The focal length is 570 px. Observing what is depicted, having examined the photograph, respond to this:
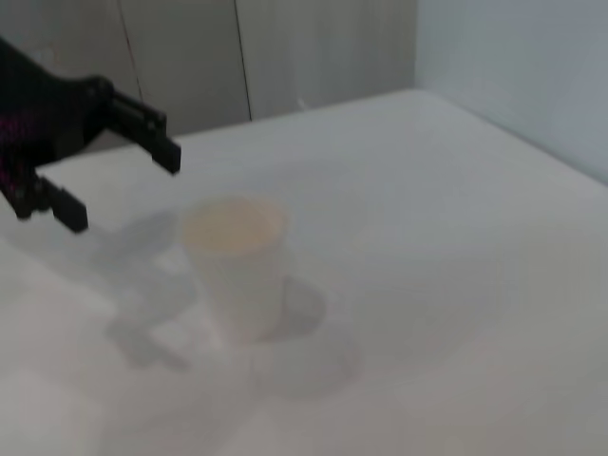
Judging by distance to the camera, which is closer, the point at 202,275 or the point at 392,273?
the point at 202,275

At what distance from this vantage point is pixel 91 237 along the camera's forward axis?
1.738ft

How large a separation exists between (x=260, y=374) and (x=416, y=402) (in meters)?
0.102

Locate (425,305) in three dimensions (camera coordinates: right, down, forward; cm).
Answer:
(8.6, 5.7, 43.0)

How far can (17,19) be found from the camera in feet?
5.819

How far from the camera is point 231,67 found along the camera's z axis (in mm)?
2071

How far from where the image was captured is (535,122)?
24.71 inches

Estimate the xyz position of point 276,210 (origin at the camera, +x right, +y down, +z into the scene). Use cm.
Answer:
(-2.3, -1.3, 39.7)

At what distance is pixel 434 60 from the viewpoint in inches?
29.83

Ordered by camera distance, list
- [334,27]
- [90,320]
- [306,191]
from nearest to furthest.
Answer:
1. [90,320]
2. [306,191]
3. [334,27]

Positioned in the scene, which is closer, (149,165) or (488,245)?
(488,245)

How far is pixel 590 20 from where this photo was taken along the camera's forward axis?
53.3 centimetres

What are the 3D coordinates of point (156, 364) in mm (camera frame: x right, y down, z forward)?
(-105, 92, 393)

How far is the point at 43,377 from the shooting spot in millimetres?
389

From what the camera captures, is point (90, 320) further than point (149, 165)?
No

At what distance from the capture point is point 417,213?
540 mm

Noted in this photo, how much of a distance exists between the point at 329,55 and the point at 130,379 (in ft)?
3.961

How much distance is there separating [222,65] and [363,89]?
87.9 cm

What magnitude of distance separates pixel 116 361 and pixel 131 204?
21.8cm

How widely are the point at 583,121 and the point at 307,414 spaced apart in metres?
0.413

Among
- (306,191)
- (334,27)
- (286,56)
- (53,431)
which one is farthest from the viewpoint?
(286,56)

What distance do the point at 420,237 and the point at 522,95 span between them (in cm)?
23.9

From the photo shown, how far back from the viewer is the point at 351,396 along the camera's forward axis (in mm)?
363
